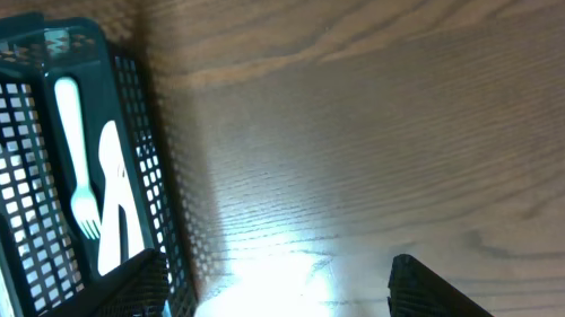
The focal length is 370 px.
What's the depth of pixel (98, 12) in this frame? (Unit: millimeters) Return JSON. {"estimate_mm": 330}
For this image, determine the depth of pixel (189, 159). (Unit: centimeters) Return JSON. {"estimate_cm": 34.8}
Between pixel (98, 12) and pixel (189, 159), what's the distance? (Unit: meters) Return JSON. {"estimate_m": 0.159}
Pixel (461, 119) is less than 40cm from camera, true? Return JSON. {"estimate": true}
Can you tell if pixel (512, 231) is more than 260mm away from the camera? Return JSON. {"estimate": true}
